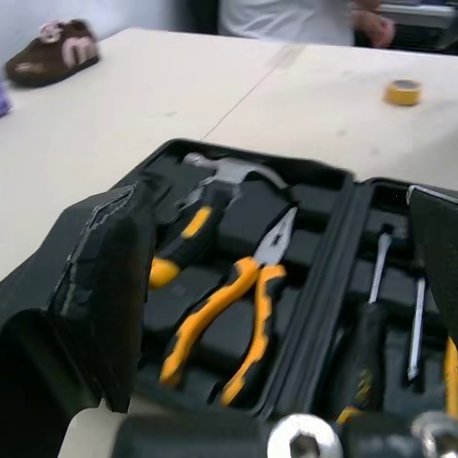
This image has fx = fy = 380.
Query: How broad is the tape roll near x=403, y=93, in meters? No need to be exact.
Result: Around 0.04 m, I'd say.
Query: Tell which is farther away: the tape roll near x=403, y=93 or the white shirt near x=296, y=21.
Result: That's the white shirt.
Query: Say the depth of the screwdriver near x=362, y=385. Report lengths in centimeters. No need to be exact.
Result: Estimated at 19 cm.
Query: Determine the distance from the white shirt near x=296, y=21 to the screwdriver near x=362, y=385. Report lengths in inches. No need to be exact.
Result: My estimate is 35 in.
